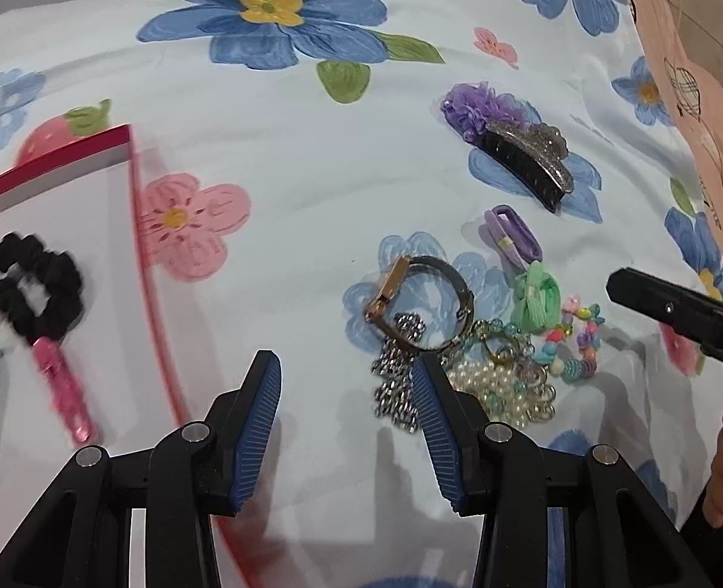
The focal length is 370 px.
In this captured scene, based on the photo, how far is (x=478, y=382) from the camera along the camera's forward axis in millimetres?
189

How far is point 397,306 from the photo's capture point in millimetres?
210

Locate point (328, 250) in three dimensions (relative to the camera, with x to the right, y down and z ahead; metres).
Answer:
(-0.019, -0.025, 0.215)

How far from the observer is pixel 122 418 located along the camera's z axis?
0.476ft

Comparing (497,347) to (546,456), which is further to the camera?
(497,347)

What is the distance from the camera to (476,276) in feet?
0.76

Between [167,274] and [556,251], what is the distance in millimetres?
268

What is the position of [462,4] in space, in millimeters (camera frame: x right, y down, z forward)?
(156, -421, 416)

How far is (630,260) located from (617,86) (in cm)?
37.8

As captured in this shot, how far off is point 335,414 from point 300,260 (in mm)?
87

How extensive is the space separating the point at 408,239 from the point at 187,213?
0.452 feet

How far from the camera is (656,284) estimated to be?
0.483ft

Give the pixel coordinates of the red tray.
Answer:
(139,208)

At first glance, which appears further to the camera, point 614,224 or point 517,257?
point 614,224

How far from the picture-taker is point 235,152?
0.757ft

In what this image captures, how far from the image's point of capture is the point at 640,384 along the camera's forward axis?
8.20 inches

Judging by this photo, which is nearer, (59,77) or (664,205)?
(59,77)

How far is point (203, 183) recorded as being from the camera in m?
0.22
